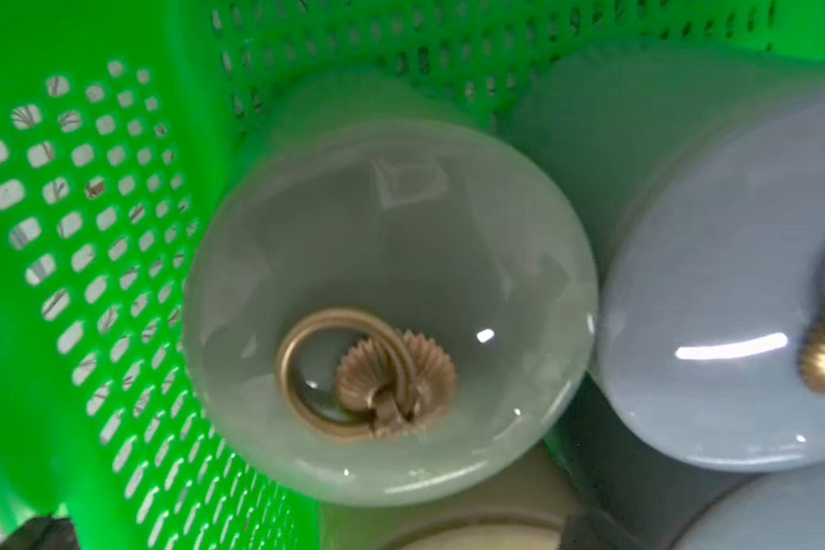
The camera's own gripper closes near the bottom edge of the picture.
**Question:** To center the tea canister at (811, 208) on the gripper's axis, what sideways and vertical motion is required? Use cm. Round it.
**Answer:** 8 cm to the right, 5 cm up.

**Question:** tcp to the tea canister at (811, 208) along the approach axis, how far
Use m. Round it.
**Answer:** 0.02 m.

